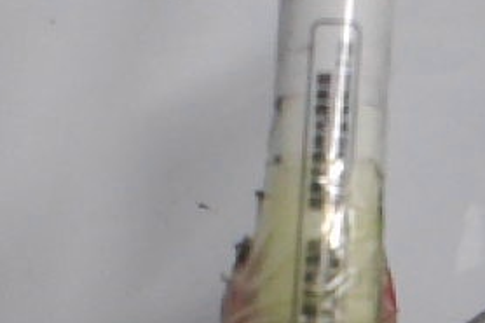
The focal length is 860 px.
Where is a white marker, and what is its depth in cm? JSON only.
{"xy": [309, 309], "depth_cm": 10.0}
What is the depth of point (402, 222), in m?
0.214
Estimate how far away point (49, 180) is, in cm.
17.2
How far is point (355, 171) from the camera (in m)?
0.102
